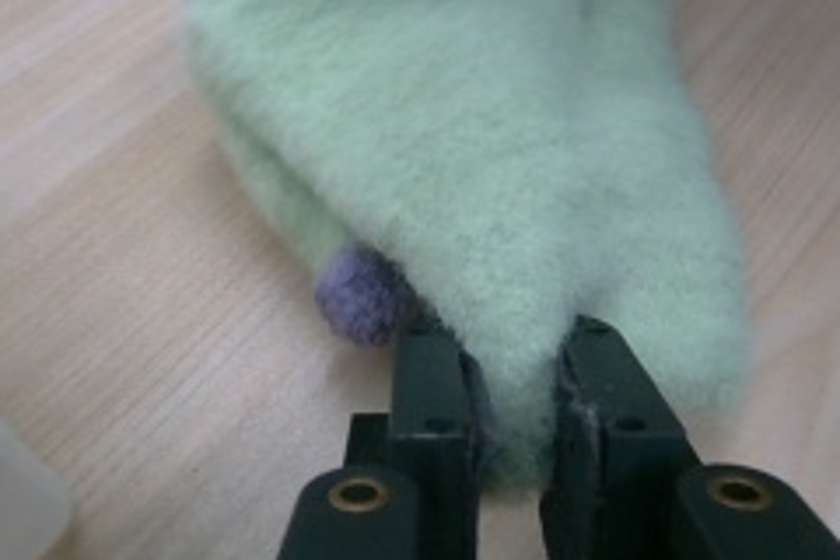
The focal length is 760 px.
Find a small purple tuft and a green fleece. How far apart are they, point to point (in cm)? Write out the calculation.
Small purple tuft: at (358, 295), depth ≈ 10.4 cm
Green fleece: at (488, 162), depth ≈ 9.7 cm
Difference in the image plane ≈ 2.4 cm
Depth difference = 10.4 − 9.7 = 0.7 cm
Distance = √(difference in the image plane² + depth difference²) = √(2.4² + 0.7²) = 2.5 cm
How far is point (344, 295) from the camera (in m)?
0.105
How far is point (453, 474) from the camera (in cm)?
7.4
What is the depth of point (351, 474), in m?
0.071
